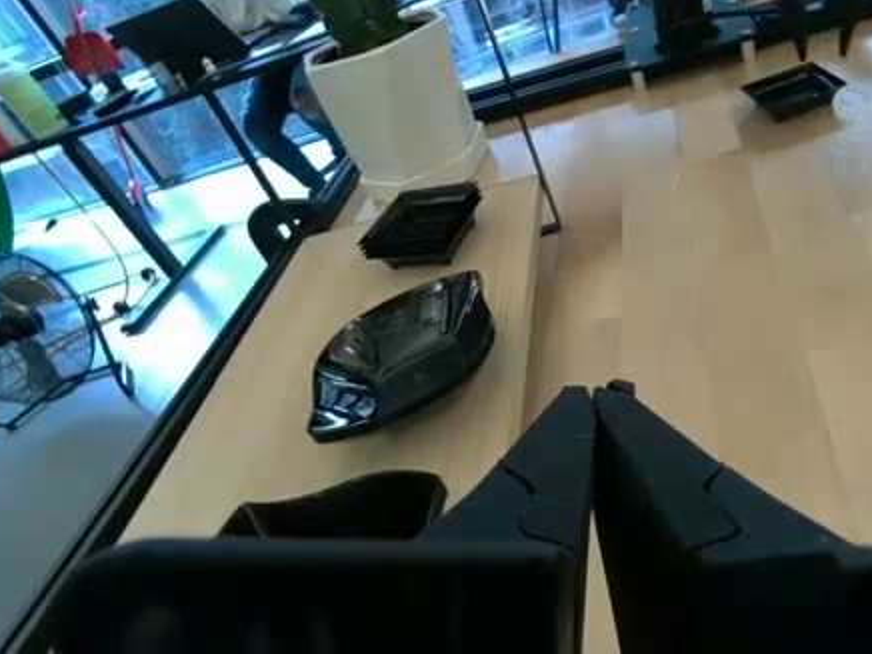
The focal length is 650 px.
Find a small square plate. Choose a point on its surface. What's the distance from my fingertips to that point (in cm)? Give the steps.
Where the fingertips would meet: pixel (592, 413), depth ≈ 11.0 cm
Small square plate: pixel (799, 91), depth ≈ 52.6 cm
Ahead = object depth − fingertip depth = 52.6 − 11.0 = 41.6 cm
Right of the fingertips ≈ 20.8 cm
Down from the fingertips ≈ -19.0 cm
Total distance = √(ahead² + right² + down²) = √(41.6² + 20.8² + (-19.0)²) = 50.2 cm
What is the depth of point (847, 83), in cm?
52.6
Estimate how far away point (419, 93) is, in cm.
55.3
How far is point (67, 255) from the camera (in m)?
3.041
